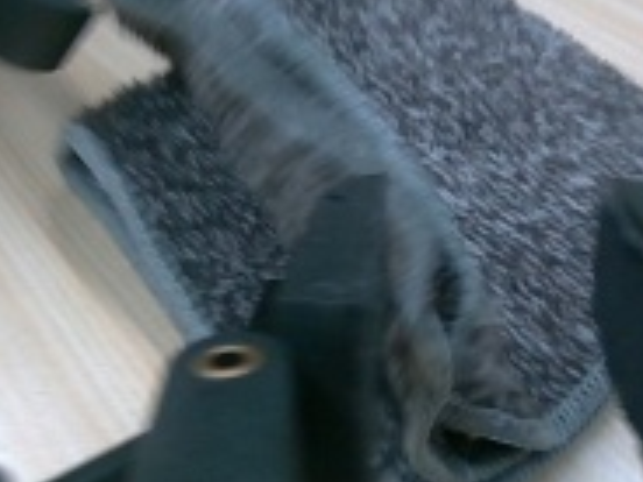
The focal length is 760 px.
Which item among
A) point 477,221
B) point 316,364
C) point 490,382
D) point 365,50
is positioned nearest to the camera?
point 316,364

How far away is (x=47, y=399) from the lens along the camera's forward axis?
180 mm

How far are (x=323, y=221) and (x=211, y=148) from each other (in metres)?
0.10

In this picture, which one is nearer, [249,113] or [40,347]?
[249,113]

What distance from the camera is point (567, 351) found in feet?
0.50

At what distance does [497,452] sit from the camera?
5.94 inches

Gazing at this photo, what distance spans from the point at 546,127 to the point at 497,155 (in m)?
0.01

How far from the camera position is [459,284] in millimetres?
132

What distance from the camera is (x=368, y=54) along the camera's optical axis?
0.20 m

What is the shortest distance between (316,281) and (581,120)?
0.419ft

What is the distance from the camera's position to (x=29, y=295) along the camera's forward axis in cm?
19.8

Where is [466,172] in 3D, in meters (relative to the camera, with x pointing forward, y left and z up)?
(0.177, -0.035, 0.016)

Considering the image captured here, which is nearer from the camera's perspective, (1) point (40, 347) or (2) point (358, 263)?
(2) point (358, 263)

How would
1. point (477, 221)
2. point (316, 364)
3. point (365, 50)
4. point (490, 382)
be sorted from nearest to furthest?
point (316, 364) → point (490, 382) → point (477, 221) → point (365, 50)

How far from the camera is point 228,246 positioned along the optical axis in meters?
0.18

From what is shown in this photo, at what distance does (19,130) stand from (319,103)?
11.5 centimetres

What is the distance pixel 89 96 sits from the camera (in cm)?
24.0

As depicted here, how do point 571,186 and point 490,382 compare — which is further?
point 571,186

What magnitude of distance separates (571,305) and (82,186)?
126mm

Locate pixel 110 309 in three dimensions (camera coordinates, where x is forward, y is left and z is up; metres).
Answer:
(0.193, 0.050, -0.016)

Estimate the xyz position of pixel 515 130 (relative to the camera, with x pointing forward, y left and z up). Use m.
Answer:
(0.183, -0.048, 0.027)

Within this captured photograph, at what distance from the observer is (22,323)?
19.3cm

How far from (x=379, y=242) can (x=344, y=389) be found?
0.061ft
